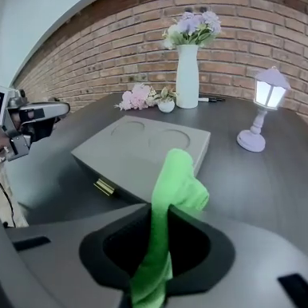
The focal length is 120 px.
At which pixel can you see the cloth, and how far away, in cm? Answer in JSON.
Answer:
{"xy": [174, 180], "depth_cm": 11.2}

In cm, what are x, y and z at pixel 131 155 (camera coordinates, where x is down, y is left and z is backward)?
(0.2, 3.9, -20.9)

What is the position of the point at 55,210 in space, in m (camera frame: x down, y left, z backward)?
(0.110, 0.189, -0.188)

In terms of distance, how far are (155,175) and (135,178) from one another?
0.03 meters

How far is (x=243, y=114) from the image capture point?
1.257ft

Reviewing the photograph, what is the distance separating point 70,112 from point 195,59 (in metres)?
1.49

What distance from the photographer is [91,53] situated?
68.1 cm

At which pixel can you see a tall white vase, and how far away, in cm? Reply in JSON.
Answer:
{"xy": [187, 73], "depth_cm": 37.8}

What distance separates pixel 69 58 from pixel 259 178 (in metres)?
1.45

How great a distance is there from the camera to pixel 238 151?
0.25 metres

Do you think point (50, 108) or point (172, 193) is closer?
point (172, 193)

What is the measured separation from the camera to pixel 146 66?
2.032 feet

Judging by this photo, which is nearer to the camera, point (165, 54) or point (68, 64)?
point (165, 54)

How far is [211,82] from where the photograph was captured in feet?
1.77

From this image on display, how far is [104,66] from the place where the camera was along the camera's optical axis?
71.6 cm

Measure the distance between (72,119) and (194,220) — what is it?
0.66 metres

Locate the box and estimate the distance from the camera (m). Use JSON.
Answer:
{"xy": [141, 145], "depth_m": 0.226}

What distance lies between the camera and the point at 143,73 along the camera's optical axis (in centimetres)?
65.8

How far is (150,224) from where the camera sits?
10.1 cm

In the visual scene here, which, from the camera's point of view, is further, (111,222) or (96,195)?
(96,195)
